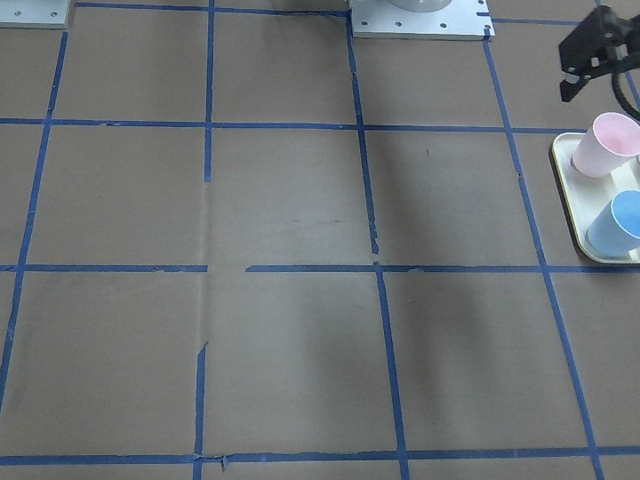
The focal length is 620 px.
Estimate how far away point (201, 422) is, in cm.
75.1
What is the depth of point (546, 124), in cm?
99.5
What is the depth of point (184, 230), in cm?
87.6
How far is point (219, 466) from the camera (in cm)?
73.1
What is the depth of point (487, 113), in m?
1.00
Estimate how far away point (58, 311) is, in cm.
81.2
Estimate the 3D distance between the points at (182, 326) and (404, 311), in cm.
29.6
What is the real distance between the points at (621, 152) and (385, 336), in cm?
46.3
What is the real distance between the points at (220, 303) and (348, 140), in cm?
32.9
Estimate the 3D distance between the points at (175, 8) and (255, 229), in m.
0.44
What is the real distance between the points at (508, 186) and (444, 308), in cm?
23.3
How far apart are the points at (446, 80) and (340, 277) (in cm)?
40.5
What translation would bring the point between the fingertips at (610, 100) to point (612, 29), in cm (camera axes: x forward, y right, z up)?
-9.6, -5.3, 4.4
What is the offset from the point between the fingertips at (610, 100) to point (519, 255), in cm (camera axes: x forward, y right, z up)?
29.6, 4.0, -18.5
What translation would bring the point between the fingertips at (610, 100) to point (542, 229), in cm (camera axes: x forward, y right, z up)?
31.9, 8.4, -15.0
